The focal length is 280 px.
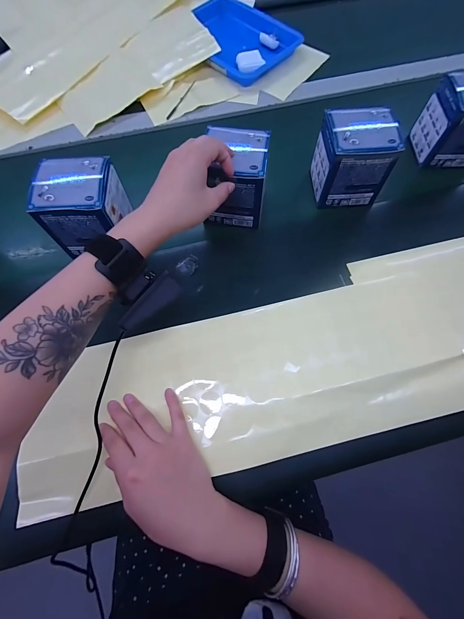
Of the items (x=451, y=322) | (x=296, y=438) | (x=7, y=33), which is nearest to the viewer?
(x=296, y=438)

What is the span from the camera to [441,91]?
1.283 feet

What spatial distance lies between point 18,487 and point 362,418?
35.9cm

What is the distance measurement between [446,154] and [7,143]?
698mm

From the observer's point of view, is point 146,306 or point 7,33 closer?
point 146,306

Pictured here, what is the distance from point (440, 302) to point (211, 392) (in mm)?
302

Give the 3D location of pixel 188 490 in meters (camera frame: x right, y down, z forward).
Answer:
(-0.040, 0.165, 0.257)

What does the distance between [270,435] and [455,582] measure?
1173mm

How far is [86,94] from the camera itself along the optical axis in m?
0.504

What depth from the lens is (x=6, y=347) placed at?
7.55 inches

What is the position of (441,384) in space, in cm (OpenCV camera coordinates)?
(22.8, 8.1, 30.6)

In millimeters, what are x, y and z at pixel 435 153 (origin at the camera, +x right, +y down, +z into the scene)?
(301, -231, 418)

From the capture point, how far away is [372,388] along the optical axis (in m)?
0.306

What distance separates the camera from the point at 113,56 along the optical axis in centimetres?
53.1

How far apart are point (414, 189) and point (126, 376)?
0.520 m

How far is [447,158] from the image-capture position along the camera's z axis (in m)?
0.423

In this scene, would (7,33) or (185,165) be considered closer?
(185,165)

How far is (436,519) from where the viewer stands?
985 mm

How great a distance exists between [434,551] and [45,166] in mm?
1476

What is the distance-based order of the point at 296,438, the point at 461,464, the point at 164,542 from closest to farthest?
the point at 164,542 → the point at 296,438 → the point at 461,464

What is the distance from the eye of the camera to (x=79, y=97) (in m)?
0.502

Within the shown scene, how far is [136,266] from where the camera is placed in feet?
0.834

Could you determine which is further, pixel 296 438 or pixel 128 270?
pixel 296 438
